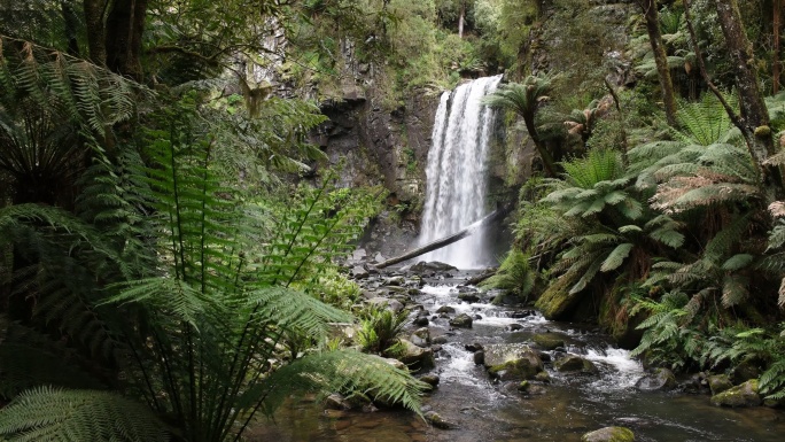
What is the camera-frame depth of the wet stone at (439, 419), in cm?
399.6
